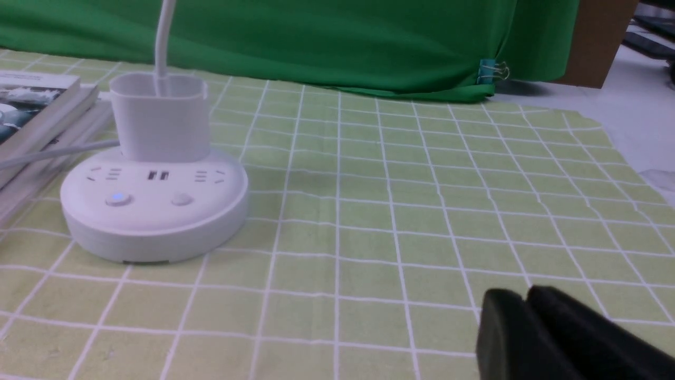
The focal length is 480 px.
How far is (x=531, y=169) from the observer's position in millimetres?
519

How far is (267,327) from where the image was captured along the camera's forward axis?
1.002 ft

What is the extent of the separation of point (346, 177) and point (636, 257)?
0.26m

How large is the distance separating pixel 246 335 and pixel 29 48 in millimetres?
544

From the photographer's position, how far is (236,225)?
14.69 inches

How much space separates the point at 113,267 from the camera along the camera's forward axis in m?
0.33

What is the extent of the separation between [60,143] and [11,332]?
22.1 cm

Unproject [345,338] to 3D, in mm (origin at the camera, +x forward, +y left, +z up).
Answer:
(306, 1, -89)

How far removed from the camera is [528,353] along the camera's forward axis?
0.08 m

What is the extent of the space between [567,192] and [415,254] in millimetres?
206

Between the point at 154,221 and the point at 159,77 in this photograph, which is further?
the point at 159,77

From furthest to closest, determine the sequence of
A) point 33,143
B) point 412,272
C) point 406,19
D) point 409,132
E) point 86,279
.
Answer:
point 406,19 > point 409,132 > point 33,143 > point 412,272 > point 86,279

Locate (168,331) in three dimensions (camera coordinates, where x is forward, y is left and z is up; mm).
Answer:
(294, 109, -81)

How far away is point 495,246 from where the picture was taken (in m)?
0.40

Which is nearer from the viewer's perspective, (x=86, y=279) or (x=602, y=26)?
(x=86, y=279)

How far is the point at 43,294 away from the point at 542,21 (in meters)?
0.64

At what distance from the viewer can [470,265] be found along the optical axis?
378 mm

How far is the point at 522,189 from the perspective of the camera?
18.98 inches

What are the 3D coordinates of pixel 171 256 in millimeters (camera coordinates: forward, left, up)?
(337, 123, -41)

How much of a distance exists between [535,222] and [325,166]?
204 mm

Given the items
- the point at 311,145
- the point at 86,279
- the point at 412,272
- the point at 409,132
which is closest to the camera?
the point at 86,279

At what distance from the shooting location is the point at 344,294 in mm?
336

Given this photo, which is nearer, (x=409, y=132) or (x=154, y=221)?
(x=154, y=221)
